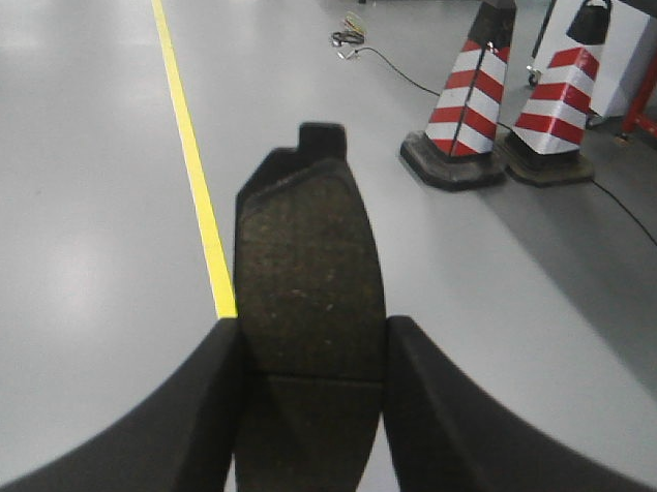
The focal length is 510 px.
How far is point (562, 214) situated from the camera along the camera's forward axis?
1918mm

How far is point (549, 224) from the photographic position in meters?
1.860

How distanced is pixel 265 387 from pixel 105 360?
1.275 metres

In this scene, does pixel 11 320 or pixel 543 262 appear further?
pixel 543 262

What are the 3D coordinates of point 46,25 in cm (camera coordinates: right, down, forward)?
(-155.3, -121.6, 273.5)

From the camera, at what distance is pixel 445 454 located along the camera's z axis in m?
0.085

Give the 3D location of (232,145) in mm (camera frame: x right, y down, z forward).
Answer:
(-388, -407, 2032)

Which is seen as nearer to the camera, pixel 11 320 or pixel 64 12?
pixel 11 320

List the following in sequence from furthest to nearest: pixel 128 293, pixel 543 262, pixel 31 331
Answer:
pixel 543 262 > pixel 128 293 > pixel 31 331

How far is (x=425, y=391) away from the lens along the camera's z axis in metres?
0.097

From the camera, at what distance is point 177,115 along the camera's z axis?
2163 mm

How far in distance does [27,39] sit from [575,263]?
2.763 m

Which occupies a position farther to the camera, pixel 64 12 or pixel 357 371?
pixel 64 12

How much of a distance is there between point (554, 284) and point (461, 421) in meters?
1.691

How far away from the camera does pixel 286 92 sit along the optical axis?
2.425 metres

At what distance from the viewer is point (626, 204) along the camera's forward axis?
200.7 cm

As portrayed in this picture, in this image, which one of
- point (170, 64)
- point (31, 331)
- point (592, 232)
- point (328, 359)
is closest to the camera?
point (328, 359)

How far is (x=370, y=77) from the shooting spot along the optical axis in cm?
264.3

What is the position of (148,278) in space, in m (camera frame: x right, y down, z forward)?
(-0.519, 0.094, 1.466)

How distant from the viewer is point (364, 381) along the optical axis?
0.419ft

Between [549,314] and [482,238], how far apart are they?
1.137 feet

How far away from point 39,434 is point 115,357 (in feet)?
0.746

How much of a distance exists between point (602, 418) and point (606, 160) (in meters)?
1.344
